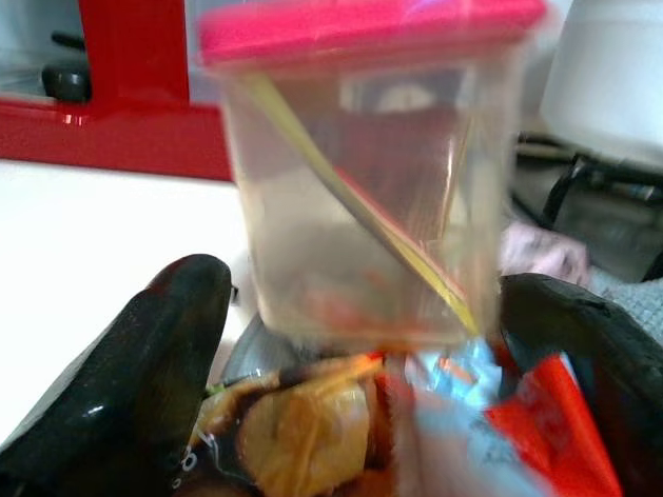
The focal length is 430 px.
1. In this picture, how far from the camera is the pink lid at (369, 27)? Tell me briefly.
Roughly 6.5 centimeters.
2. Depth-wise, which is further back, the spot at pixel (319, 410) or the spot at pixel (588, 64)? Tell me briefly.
The spot at pixel (588, 64) sits farther back.
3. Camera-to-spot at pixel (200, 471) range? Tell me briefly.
Close to 7.6 centimeters.
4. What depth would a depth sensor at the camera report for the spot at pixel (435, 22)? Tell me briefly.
6.3 centimeters.
